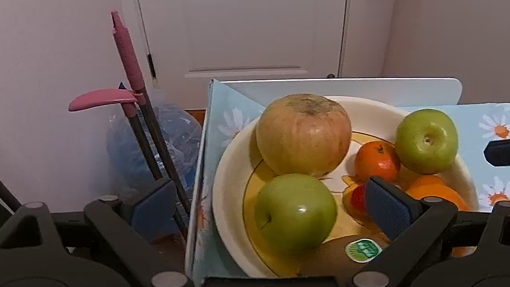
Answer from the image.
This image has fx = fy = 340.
[request] Would light from a torch held at the orange located at column 377, row 158 have to travel right or left across the picture to reach the green apple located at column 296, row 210?
[reply] Left.
[request] If a robot mixed up left and right and fetched what it thought was the right one of the orange located at column 377, row 158 and the green apple in this image, which would it bring, the orange located at column 377, row 158 or the green apple?
[reply] The green apple.
